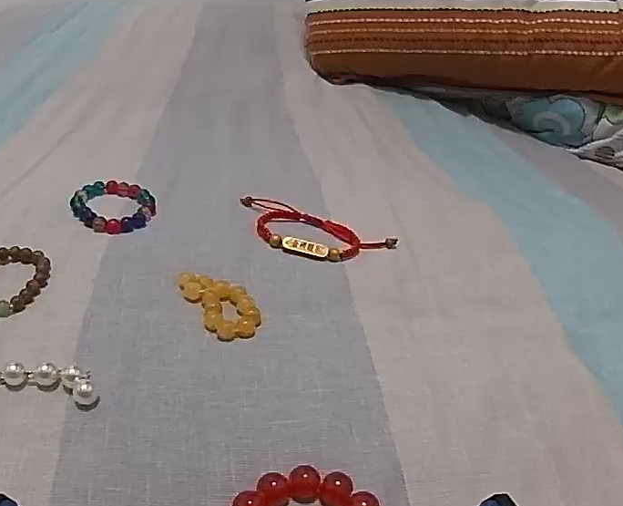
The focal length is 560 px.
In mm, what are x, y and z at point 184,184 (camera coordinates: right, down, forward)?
(-98, -55, 432)

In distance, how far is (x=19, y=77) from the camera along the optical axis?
69.0cm

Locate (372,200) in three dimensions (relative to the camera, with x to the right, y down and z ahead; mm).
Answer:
(50, -44, 459)

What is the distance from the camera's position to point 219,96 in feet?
2.255

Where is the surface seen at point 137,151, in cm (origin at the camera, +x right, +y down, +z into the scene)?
(-15.3, -9.5, 48.5)

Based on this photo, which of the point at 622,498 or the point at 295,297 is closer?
the point at 622,498

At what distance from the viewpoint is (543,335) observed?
330 mm

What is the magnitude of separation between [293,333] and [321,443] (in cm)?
7.4

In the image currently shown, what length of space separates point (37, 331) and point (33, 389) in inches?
1.61

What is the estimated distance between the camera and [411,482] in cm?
22.4

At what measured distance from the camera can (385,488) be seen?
21.9cm

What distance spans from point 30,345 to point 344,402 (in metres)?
0.157

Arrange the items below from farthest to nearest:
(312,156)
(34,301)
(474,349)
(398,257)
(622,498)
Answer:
(312,156)
(398,257)
(474,349)
(34,301)
(622,498)

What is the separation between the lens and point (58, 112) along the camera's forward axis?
0.572 metres

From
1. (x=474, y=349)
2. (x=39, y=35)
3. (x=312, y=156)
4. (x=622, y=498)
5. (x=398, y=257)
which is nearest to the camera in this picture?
(x=622, y=498)

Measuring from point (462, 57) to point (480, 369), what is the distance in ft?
1.994

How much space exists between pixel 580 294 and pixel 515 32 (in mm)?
496

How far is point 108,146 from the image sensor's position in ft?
1.620

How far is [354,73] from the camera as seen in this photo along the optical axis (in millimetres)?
852

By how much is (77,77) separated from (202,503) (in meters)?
0.663

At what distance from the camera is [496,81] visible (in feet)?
2.581

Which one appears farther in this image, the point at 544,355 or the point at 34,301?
the point at 544,355

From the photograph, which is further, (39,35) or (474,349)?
(39,35)
